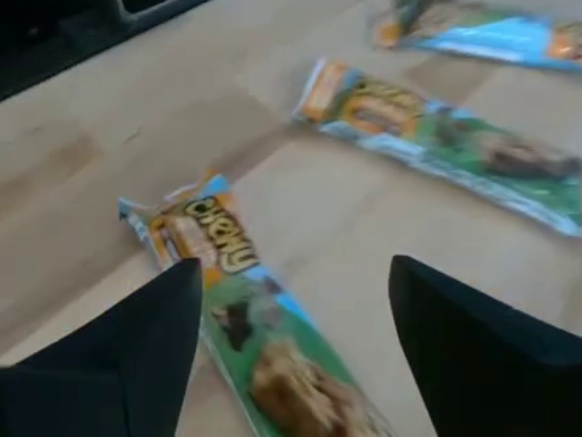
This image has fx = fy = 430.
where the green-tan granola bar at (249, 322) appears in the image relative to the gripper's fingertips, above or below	below
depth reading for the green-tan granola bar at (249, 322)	12.6 centimeters
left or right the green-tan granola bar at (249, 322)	left
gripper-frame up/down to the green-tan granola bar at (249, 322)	2.2 centimeters down
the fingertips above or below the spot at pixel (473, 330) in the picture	above
